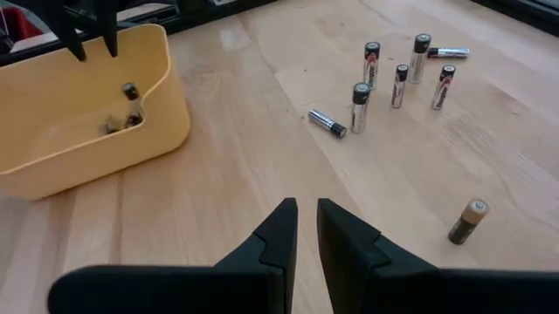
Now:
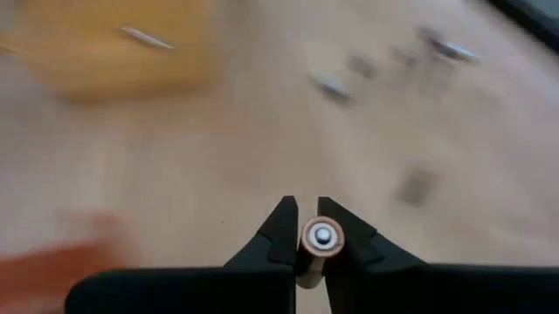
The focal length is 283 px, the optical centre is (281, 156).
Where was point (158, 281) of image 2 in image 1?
on the gripper
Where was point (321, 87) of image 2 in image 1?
[314, 124]
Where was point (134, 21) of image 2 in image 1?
[102, 99]
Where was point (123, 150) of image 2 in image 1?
[114, 253]
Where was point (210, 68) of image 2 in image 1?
[192, 132]
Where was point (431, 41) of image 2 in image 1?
[417, 47]
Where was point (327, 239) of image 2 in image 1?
moved
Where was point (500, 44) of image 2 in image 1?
[488, 34]
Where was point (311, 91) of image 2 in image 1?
[305, 133]
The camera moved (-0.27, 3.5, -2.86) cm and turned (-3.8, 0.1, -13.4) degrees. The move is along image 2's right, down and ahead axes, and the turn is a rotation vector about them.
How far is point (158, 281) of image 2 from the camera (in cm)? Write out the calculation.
In image 1: it moves with the camera, so can't triangulate
Depth by eye ≈ 3.5 cm
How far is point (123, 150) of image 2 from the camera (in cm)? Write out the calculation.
In image 1: (114, 253)
Lens distortion: small
Corrected for the turn = (114, 253) rotated by (3.8, -0.1, 13.4) degrees = (100, 192)
Shift in y = 192 - 150 = 42 px
Pixels from centre = 192 - 156 = 36 px
Depth = (focal length · move down - pixels from centre · move ahead) / shift = (283 · 3.5 - 36 · (-2.86)) / 42 = (990.5 - (-102.96)) / 42 = 1093.46 / 42 = 26.0 cm
